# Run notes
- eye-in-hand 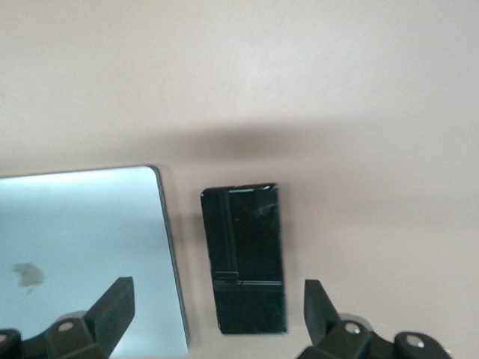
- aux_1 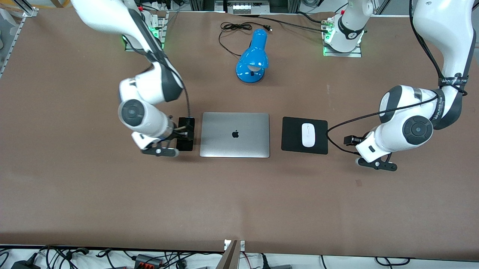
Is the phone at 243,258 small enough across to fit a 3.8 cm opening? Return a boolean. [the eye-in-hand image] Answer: false
